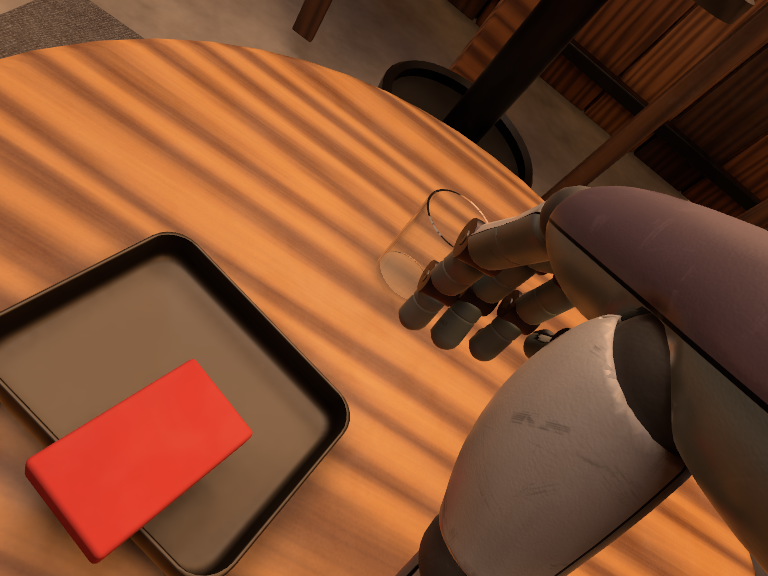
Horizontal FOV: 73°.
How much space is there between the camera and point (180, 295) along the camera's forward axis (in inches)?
14.01

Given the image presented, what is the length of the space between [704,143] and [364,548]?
8.566ft

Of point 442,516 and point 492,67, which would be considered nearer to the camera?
point 442,516

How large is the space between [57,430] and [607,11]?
242.6 centimetres

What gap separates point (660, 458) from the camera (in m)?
0.07

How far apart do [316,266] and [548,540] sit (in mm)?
366

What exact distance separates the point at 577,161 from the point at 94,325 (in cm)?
209.5

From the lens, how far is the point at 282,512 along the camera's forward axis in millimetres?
321

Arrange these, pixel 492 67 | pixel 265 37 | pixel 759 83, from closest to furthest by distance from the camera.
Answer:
pixel 492 67 < pixel 265 37 < pixel 759 83

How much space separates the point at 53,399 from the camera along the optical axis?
28.6 centimetres

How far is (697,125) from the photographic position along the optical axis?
2302 mm

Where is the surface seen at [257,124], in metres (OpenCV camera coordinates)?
(-0.118, -0.152, 0.486)

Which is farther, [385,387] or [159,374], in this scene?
[385,387]

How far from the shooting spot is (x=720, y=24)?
2.03m

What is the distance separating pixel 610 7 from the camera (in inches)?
82.23

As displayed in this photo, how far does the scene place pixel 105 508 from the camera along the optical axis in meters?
0.23

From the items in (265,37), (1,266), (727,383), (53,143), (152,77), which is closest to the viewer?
(727,383)

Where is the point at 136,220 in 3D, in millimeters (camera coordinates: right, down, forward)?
(-176, -48, 371)

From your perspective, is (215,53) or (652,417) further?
(215,53)

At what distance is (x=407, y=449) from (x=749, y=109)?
2.52 m

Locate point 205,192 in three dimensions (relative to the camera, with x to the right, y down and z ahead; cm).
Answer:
(-14.2, -7.6, 41.5)

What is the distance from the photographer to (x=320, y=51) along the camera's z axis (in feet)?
5.04

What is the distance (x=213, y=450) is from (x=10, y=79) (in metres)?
0.31
